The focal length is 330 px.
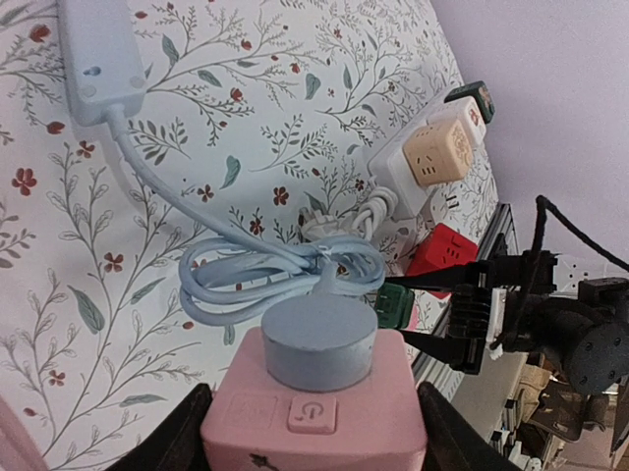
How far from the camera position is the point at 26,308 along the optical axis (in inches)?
5.82

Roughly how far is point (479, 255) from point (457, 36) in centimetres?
46.0

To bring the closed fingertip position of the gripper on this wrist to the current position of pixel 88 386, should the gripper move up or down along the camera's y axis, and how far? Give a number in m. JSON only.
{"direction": "down", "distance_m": 0.049}

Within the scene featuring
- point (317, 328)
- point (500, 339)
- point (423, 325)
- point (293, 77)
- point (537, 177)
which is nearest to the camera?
point (317, 328)

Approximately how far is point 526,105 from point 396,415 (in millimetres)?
733

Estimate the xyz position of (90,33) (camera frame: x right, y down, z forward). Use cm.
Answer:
(-13.2, -11.8, 14.7)

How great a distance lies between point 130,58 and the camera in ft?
0.525

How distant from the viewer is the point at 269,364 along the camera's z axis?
0.090 m

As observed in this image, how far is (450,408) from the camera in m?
0.075

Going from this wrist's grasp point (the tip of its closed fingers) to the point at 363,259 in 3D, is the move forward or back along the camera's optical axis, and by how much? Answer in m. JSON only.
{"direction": "forward", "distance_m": 0.156}

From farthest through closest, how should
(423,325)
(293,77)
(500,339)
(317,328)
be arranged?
1. (423,325)
2. (293,77)
3. (500,339)
4. (317,328)

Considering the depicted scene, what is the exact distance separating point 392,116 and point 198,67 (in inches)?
10.15

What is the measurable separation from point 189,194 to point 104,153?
0.068 metres

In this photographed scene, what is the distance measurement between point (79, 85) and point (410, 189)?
1.065ft

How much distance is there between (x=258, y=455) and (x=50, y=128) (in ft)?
0.706

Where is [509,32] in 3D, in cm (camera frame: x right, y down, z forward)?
(40.4, -40.5, 52.1)

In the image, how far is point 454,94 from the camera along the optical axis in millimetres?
428

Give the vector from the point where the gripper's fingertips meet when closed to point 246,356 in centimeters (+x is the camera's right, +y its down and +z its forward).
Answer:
(-2.1, -1.3, 0.6)

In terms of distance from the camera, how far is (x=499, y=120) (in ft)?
2.086

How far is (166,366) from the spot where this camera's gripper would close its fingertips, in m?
0.159

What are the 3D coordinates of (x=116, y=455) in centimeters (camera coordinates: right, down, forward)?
(-13.8, 15.9, 17.1)

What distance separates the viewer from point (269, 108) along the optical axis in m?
0.276

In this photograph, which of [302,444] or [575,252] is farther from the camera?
[575,252]

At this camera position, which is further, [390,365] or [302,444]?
[390,365]

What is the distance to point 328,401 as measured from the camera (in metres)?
0.081

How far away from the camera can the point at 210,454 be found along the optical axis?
6.8 centimetres
